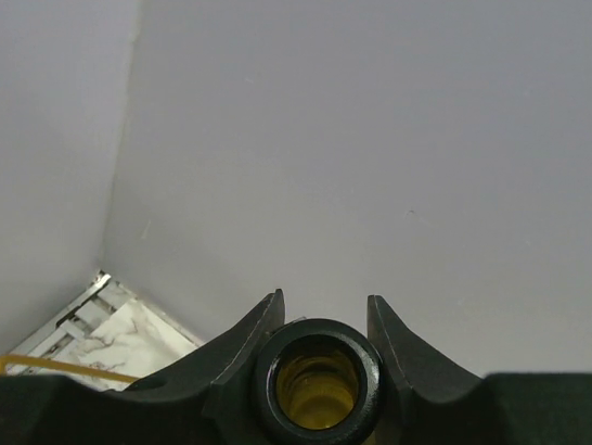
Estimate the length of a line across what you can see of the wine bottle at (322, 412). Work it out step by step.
Real size ≈ 2.6 cm
Edge pixels: (256, 412), (377, 412)
Size in pixels = 377 - 256 = 121 px
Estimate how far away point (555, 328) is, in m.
0.29
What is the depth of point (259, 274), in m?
0.38
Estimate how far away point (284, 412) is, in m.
0.09
